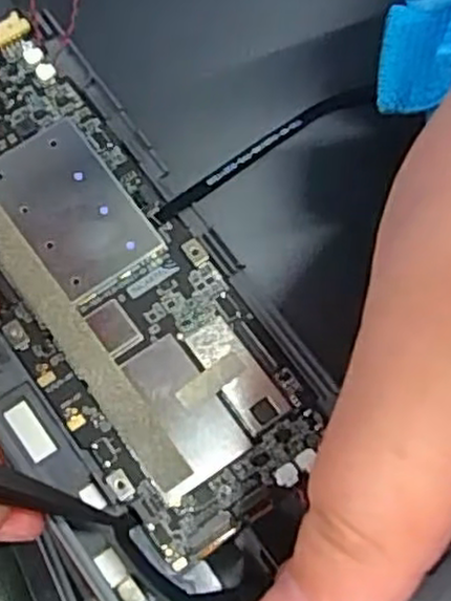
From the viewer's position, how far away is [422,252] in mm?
96

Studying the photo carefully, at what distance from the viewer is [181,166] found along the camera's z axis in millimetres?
172

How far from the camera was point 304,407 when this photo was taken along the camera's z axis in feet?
0.497

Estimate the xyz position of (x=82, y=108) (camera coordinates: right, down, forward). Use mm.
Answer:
(-33, -43, 173)

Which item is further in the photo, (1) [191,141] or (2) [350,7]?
(2) [350,7]

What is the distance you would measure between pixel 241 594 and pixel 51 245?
0.082 meters

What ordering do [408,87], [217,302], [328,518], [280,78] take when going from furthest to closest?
[280,78]
[217,302]
[408,87]
[328,518]

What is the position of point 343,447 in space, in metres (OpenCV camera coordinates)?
(0.016, 0.020, 0.098)

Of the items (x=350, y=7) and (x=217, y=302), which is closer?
(x=217, y=302)

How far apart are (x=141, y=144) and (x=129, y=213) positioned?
19 millimetres

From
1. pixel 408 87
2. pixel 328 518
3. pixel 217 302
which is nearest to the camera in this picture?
pixel 328 518

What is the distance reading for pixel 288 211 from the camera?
0.569 ft

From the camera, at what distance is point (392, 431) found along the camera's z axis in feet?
0.306

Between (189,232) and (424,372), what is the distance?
83 millimetres

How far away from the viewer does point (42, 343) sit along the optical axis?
15.1cm

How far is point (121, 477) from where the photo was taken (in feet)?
0.465

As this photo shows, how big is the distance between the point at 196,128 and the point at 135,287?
43 millimetres

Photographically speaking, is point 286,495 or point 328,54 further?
point 328,54

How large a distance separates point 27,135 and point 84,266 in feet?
0.113

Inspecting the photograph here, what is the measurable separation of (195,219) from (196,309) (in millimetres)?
21

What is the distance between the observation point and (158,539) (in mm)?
139

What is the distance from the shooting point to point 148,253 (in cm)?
16.1

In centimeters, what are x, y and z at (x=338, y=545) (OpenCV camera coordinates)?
(1.5, 3.3, 9.7)
